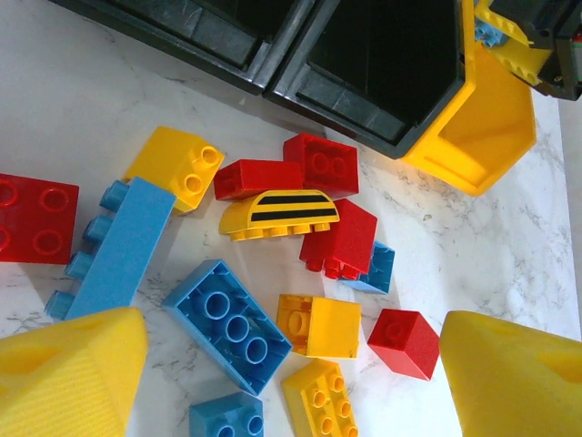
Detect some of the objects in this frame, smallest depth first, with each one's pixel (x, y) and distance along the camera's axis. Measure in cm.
- red toy brick: [37, 217]; 13.1 cm
- blue toy brick: [122, 244]; 13.8 cm
- yellow toy brick: [183, 164]; 16.0 cm
- blue toy brick: [238, 414]; 17.1 cm
- blue toy brick: [211, 304]; 17.5 cm
- red toy brick: [243, 178]; 17.6 cm
- yellow toy brick: [271, 213]; 18.3 cm
- yellow toy brick: [316, 327]; 19.2 cm
- yellow toy brick: [318, 403]; 19.6 cm
- red toy brick: [345, 250]; 21.2 cm
- red toy brick: [331, 167]; 22.8 cm
- red toy brick: [405, 341]; 23.8 cm
- blue toy brick: [377, 279]; 24.7 cm
- blue toy brick: [487, 34]; 27.5 cm
- black plastic bin: [377, 73]; 27.6 cm
- yellow plastic bin: [488, 126]; 32.3 cm

